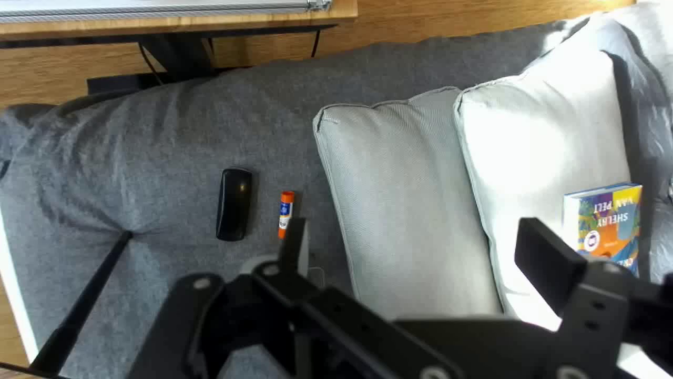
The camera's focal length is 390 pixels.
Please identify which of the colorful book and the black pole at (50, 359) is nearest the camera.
the black pole
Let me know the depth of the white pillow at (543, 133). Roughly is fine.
27 in
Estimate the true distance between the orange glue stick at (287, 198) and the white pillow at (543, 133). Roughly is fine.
20 in
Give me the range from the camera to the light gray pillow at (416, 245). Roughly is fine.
28 in
